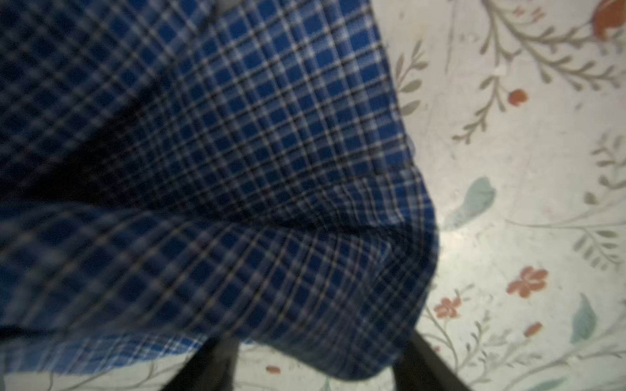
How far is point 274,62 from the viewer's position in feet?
0.21

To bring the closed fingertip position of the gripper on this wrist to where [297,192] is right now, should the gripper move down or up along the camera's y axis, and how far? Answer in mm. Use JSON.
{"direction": "up", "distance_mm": 52}

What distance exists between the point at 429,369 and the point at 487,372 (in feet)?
0.32

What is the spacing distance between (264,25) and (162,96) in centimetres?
3.7

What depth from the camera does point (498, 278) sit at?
99mm

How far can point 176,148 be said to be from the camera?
0.07m

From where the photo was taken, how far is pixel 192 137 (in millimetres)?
71

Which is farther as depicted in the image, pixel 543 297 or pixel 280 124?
pixel 543 297

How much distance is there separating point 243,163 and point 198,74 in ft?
0.09

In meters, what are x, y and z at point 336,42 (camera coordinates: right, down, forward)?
(0.007, -0.041, 0.063)

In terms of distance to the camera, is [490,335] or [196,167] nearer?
[196,167]

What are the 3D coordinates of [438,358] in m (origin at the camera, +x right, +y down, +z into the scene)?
(0.037, 0.045, 0.065)

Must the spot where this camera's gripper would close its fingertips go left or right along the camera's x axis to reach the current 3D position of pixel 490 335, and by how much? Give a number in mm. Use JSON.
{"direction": "right", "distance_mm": 90}

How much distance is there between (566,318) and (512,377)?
1.65 inches

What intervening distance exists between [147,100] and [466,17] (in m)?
0.10

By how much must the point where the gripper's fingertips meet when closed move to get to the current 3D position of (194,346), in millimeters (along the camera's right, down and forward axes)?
(-55, 16, 9)

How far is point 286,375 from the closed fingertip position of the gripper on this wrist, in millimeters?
50

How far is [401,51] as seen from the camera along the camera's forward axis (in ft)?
0.23

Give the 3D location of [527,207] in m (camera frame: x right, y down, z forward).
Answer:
(0.085, 0.004, 0.087)

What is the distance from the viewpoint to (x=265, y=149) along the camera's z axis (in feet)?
0.24

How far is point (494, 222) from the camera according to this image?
3.52 inches

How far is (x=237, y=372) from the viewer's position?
11.9 cm

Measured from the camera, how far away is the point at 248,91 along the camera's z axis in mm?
66
